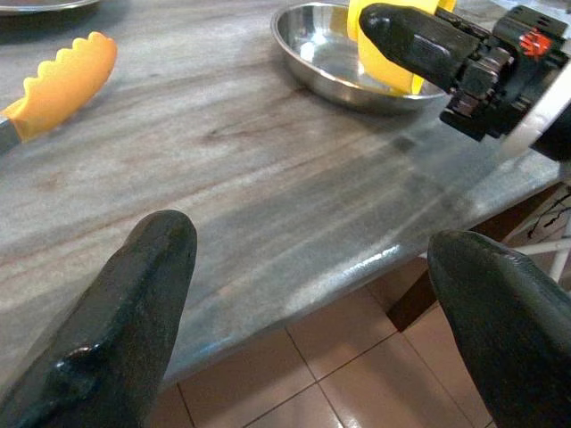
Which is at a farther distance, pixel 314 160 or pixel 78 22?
pixel 78 22

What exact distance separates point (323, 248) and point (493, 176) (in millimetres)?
142

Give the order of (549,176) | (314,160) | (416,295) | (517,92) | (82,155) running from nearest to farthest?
(517,92), (82,155), (314,160), (549,176), (416,295)

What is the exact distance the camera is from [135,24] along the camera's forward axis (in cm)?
27.9

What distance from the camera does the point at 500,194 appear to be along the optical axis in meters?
0.232

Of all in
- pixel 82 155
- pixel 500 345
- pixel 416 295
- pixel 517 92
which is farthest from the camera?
pixel 416 295

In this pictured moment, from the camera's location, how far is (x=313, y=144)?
22.6 centimetres

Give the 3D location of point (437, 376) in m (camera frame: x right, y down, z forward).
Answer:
(0.351, 0.386, 0.867)

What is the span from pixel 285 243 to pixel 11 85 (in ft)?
0.598

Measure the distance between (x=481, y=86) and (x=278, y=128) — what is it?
0.376ft

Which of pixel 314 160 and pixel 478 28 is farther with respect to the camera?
pixel 314 160

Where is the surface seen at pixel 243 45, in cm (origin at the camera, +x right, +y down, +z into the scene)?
(-3.7, -13.4, 28.8)

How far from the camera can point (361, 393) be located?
815mm

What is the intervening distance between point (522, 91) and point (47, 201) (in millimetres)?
216

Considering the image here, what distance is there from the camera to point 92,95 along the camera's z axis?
0.669 feet

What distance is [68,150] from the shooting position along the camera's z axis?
0.608 feet

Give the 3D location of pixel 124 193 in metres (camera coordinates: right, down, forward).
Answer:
(-0.080, -0.010, 0.175)

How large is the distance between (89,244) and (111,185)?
3.4 centimetres

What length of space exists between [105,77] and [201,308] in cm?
15.0

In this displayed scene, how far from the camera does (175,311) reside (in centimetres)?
8.4

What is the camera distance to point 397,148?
0.788 feet

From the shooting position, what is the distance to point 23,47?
0.757ft
